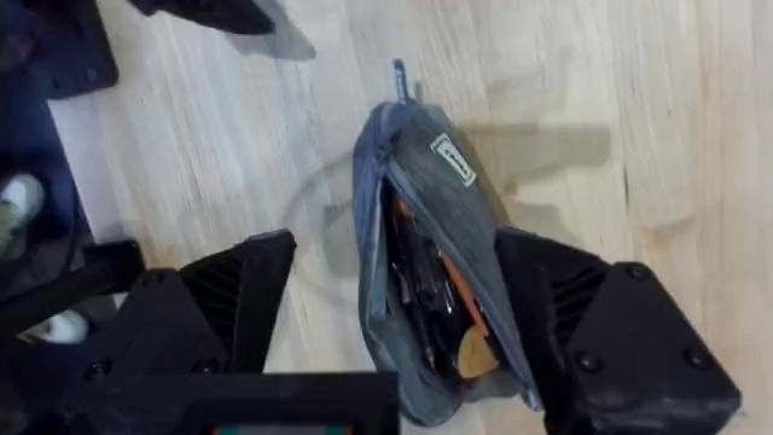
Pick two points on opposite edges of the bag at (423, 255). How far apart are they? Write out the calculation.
Real span ≈ 23.1 cm
Opposite edges: (386, 103), (460, 405)
Apparent span = √((460 − 386)² + (405 − 103)²) = 311 px
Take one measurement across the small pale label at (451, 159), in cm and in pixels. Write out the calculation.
Real span ≈ 3.8 cm
Opposite edges: (436, 139), (470, 183)
Apparent span = √((470 − 436)² + (183 − 139)²) = 56 px
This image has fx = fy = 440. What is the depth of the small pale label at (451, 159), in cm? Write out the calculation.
Depth = focal length × real span / apparent span = 440 × 3.8 / 56 = 29.9 cm
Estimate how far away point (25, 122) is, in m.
1.282
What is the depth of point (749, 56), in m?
0.306
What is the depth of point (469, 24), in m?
0.323
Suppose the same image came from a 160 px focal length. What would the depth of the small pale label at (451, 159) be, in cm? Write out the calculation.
Depth = focal length × real span / apparent span = 160 × 3.8 / 56 = 10.9 cm
